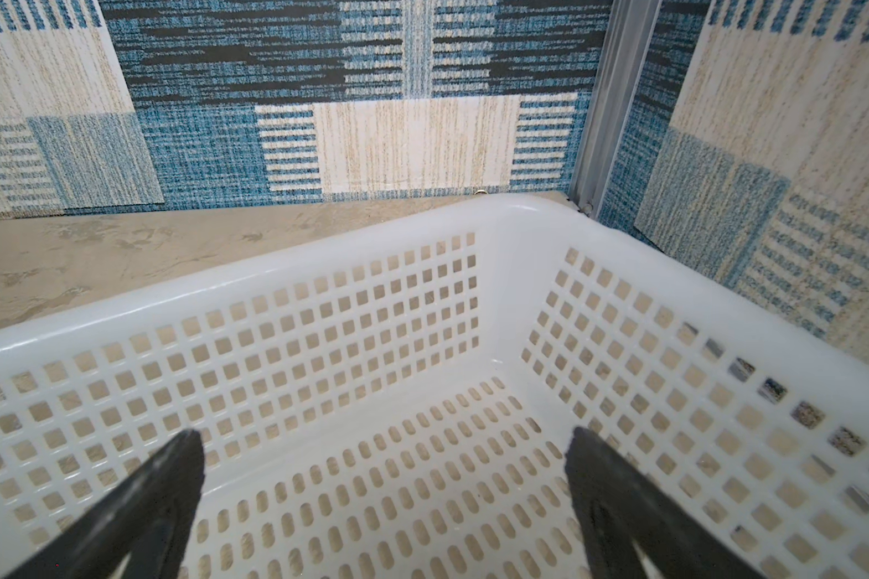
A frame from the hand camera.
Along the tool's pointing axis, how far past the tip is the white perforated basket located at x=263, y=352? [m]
0.085
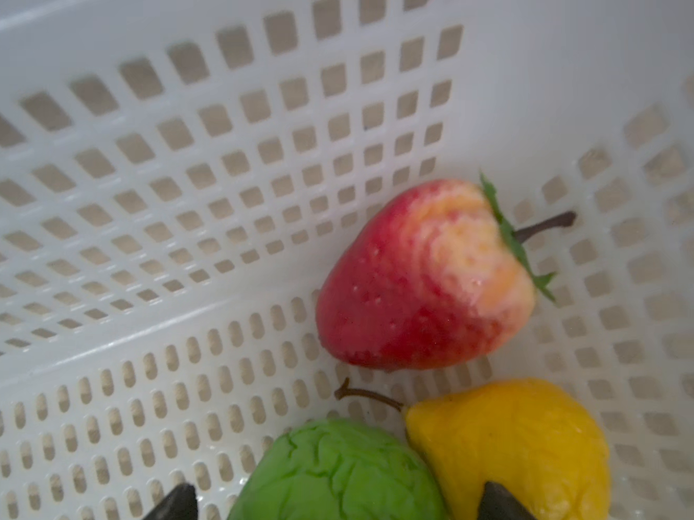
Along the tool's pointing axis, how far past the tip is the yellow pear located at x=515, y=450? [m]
0.009
